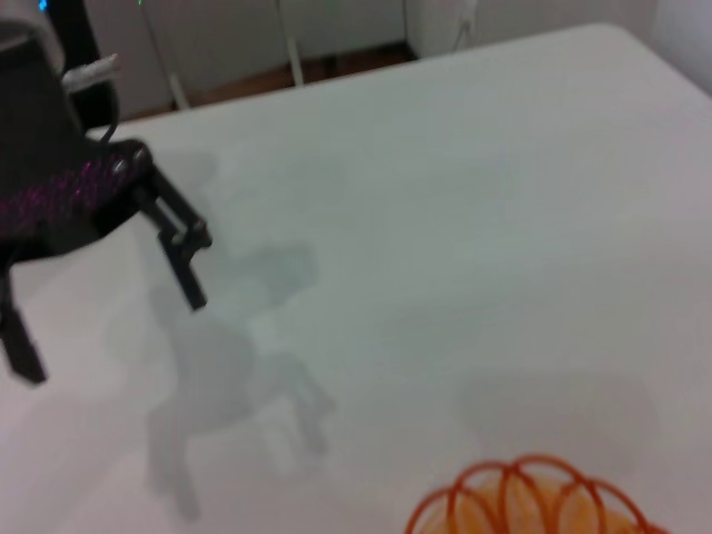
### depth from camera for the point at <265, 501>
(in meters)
0.373 meters

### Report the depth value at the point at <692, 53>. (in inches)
26.7 inches

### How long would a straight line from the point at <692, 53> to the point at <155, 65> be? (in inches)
64.3 inches

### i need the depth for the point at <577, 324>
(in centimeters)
44.5 centimeters

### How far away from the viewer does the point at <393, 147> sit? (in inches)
23.9 inches

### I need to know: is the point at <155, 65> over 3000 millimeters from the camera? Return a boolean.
false

